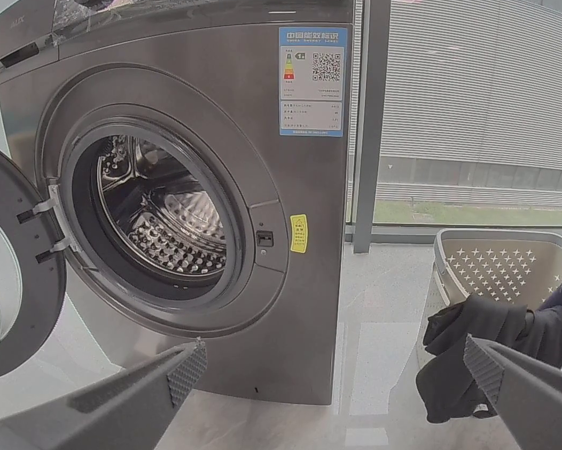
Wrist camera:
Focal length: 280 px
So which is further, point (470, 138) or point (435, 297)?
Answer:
Point (470, 138).
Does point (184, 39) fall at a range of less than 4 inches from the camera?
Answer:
No.
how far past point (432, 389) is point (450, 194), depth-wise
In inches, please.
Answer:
25.9 inches.
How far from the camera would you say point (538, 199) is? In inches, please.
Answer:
39.1 inches.
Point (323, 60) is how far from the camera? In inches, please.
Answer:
9.5 inches.
